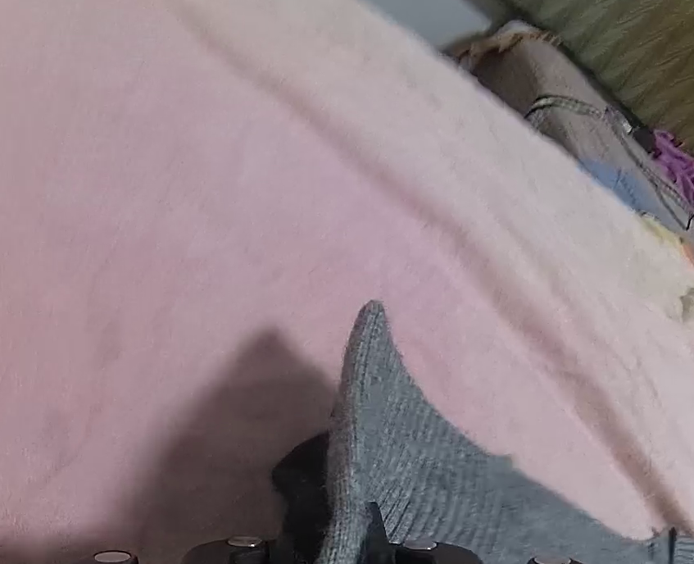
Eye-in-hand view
The spot at x=638, y=402 lies at roughly 37.1 cm from the camera.
Taking depth into account, the spot at x=638, y=402 and the olive padded headboard at x=673, y=15 are 118.9 cm apart.
Weighing the spot at x=50, y=300 against the olive padded headboard at x=673, y=15 for camera distance, the nearer is the spot at x=50, y=300.
The distance from the camera to the spot at x=57, y=344 is 16.1 cm.
The distance between the lens and the spot at x=483, y=432 is 25.6 cm.
The camera sees the spot at x=341, y=283 at a depth of 25.3 cm.
From the viewpoint of this photo, the spot at x=552, y=459 is 27.6 cm away.
